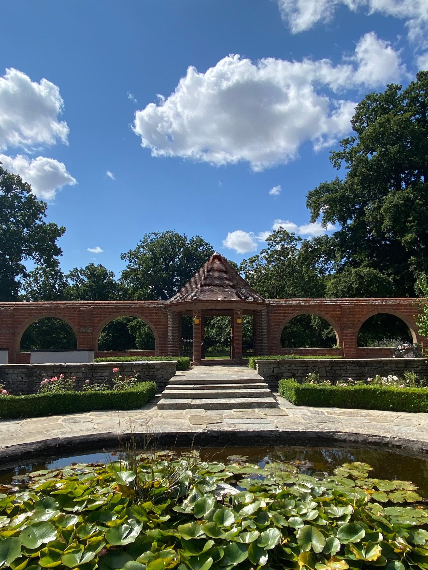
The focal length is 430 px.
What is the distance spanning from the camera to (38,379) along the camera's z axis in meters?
11.7

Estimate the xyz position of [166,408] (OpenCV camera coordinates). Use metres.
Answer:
(-1.04, 2.76, 9.32)

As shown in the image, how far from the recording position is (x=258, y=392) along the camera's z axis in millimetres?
10200

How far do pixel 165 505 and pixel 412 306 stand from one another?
61.0ft

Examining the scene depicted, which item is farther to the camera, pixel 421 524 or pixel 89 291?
pixel 89 291

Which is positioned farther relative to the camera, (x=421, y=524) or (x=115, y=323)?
(x=115, y=323)

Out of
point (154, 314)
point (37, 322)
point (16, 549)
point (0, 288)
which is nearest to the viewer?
point (16, 549)

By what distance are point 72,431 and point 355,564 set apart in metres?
5.17

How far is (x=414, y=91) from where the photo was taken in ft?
88.4

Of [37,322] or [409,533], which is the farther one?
[37,322]

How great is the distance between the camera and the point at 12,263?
32.6 m

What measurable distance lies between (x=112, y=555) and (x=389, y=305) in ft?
62.2

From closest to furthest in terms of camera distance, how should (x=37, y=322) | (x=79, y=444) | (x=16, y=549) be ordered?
(x=16, y=549) → (x=79, y=444) → (x=37, y=322)

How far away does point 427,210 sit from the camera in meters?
23.8

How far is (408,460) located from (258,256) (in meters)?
25.5

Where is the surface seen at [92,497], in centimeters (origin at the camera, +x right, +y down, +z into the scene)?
(-101, 179, 349)

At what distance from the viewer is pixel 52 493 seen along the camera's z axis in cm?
359

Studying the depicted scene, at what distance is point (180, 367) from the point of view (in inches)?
564

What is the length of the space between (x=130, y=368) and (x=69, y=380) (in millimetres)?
1643

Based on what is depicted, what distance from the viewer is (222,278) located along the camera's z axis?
17.3m

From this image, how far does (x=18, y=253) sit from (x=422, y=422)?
3158 centimetres

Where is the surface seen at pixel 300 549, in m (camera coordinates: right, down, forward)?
(0.59, 1.82, 2.82)

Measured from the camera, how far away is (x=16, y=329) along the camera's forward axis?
1900cm
